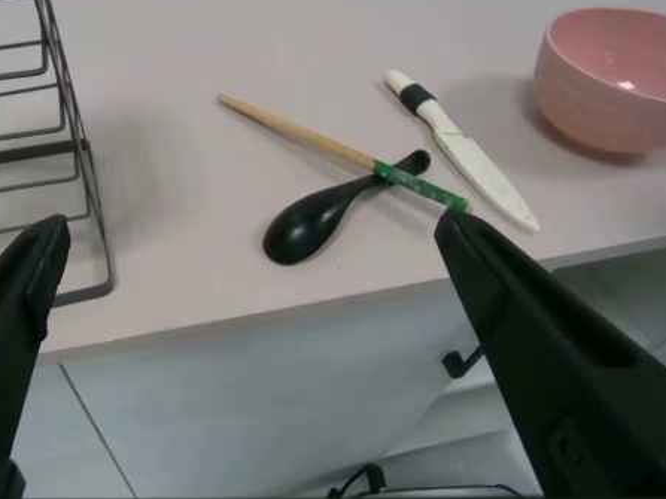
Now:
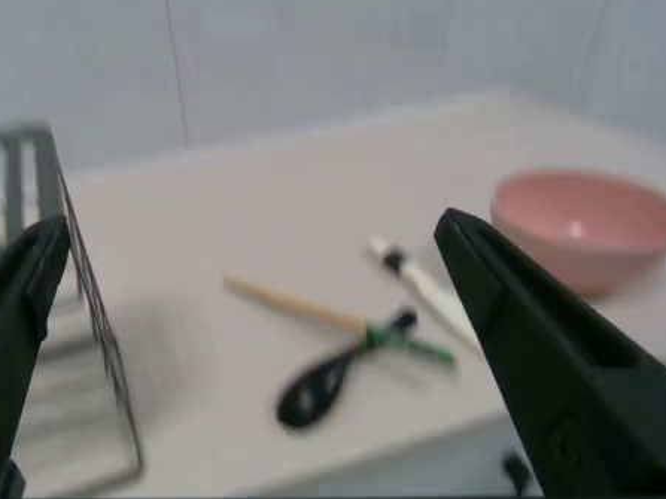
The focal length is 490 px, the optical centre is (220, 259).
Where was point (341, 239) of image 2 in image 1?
[358, 66]
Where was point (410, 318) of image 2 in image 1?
[423, 161]
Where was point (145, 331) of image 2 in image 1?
[124, 143]
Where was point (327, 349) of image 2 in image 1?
[328, 185]
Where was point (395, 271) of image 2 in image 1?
[412, 109]
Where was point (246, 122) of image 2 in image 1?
out of view
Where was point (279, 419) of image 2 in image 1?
[266, 253]
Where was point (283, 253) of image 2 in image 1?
[289, 75]
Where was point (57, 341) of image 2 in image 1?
[22, 143]
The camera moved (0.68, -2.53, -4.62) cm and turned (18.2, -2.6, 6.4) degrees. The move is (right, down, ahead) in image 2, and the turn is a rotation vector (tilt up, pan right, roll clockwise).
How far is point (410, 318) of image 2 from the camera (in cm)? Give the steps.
In image 1: (423, 161)
Lens distortion: small
Corrected for the turn = (423, 161) rotated by (-18.2, 2.6, -6.4) degrees = (442, 294)
Parallax in x = 442 - 410 = 32 px
Pixels from centre = 442 - 220 = 222 px
Depth = (focal length * move right - pixels from centre * move ahead) / parallax = (490 * 0.68 - 222 * (-4.62)) / 32 = (333.2 - (-1025.64)) / 32 = 1358.84 / 32 = 42.5 cm
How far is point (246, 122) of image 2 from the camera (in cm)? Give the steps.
In image 1: out of view, so can't triangulate
Estimated depth ≈ 84.1 cm
